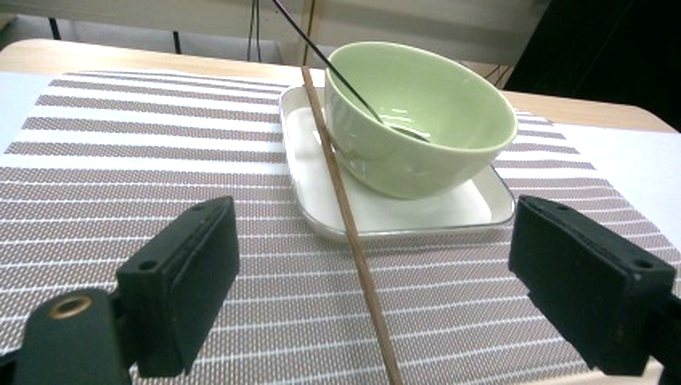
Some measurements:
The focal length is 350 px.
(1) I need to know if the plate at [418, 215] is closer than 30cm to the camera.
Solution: Yes
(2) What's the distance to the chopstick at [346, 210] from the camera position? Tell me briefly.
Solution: 20.1cm.
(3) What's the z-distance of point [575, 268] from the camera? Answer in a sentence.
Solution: It's roughly 6.8cm from the lens.
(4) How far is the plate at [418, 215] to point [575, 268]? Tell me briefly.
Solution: Looks like 16.1cm.
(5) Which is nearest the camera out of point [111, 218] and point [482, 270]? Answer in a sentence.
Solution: Point [111, 218] sits closer.
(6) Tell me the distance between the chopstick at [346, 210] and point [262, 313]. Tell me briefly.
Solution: Estimated: 7.1cm.
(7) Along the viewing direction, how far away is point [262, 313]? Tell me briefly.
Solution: Estimated at 16.4cm.
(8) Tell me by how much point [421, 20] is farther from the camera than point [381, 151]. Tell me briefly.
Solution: 127.1cm more distance.
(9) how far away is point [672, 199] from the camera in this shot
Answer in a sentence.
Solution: Point [672, 199] sits about 31.9cm away.
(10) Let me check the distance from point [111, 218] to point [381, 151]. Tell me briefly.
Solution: About 14.7cm.
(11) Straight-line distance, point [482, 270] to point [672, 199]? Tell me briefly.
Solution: Roughly 24.7cm.
